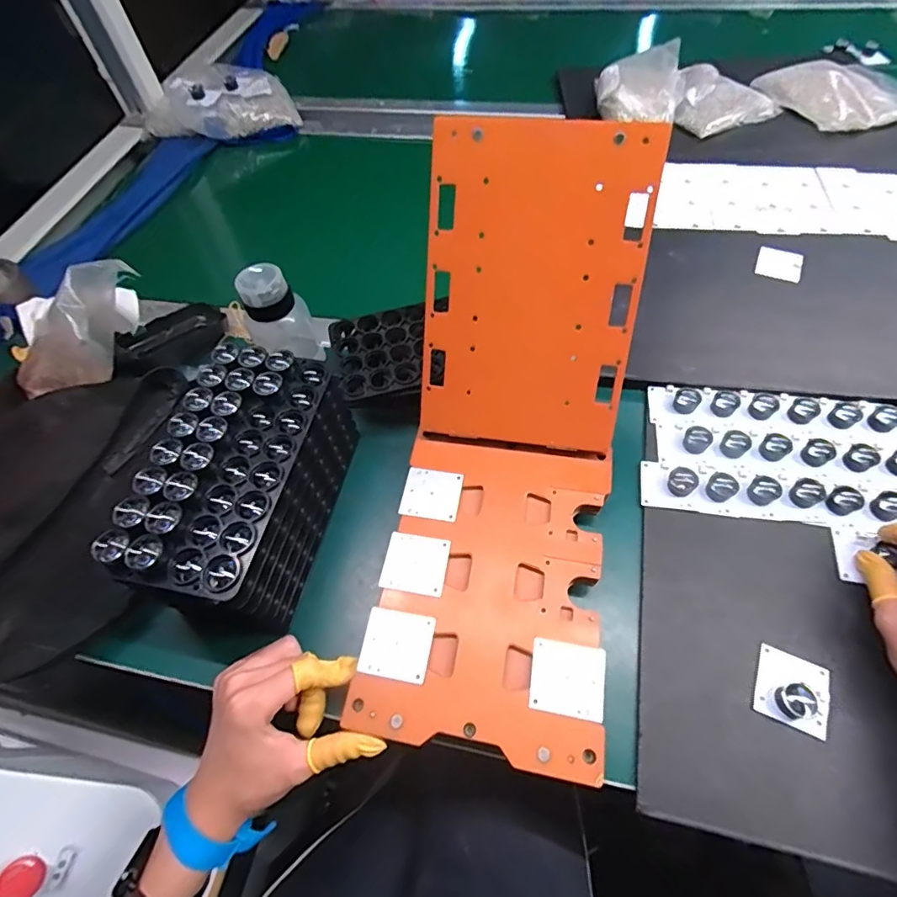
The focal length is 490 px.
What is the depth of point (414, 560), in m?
0.372
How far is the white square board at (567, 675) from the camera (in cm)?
32.7
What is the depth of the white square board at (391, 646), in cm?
34.4
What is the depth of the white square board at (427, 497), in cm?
40.4
